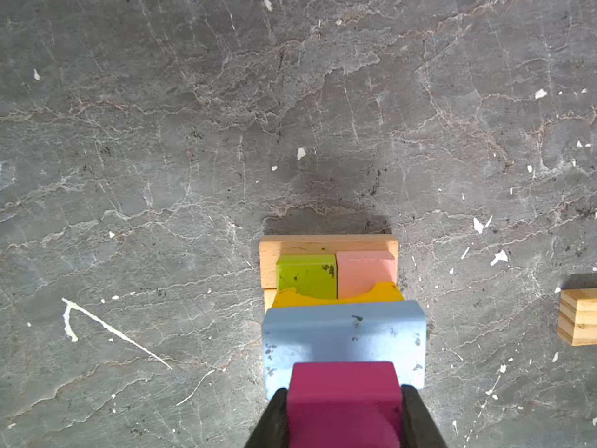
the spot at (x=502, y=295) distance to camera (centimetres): 17.9
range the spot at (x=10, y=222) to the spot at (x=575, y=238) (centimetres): 32.3
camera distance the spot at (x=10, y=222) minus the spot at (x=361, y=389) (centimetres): 11.2
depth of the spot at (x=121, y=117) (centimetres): 17.8
